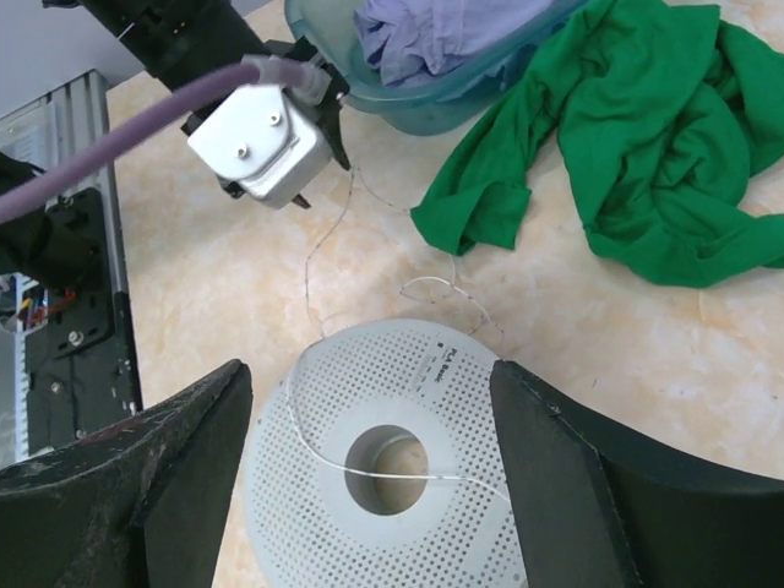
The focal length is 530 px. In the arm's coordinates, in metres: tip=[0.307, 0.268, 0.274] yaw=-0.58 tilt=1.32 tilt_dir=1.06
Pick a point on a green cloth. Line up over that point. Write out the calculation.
Green cloth: pixel (667, 94)
Going straight down, the gripper lands at: (459, 465)
Error right in the image ≈ 0.168 m
Error up in the image ≈ 0.256 m
Image right, in the arm's axes = (cos(yaw), sin(yaw)) = (cos(-0.58), sin(-0.58)) = (0.836, -0.548)
Image up, in the arm's axes = (-sin(yaw), cos(yaw)) = (0.548, 0.836)
Move = error right × image right + error up × image up = 0.168 × (0.836, -0.548) + 0.256 × (0.548, 0.836) = (0.281, 0.122) m
Goal = tip + move = (0.307, 0.268) + (0.281, 0.122) = (0.588, 0.390) m
Distance to move = √(0.281² + 0.122²) = 0.306 m
Lined up before moving (within 0.02 m)? 0.306 ≥ 0.02, so no
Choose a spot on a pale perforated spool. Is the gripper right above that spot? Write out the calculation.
Pale perforated spool: pixel (366, 382)
Going straight down, the gripper lands at: (459, 465)
Error right in the image ≈ -0.059 m
Error up in the image ≈ 0.055 m
Image right, in the arm's axes = (cos(yaw), sin(yaw)) = (cos(-0.58), sin(-0.58)) = (0.836, -0.548)
Image up, in the arm's axes = (-sin(yaw), cos(yaw)) = (0.548, 0.836)
Move = error right × image right + error up × image up = -0.059 × (0.836, -0.548) + 0.055 × (0.548, 0.836) = (-0.019, 0.078) m
Goal = tip + move = (0.307, 0.268) + (-0.019, 0.078) = (0.288, 0.346) m
Distance to move = √((-0.019)² + 0.078²) = 0.080 m
Lined up (within 0.02 m)? 0.080 ≥ 0.02, so no
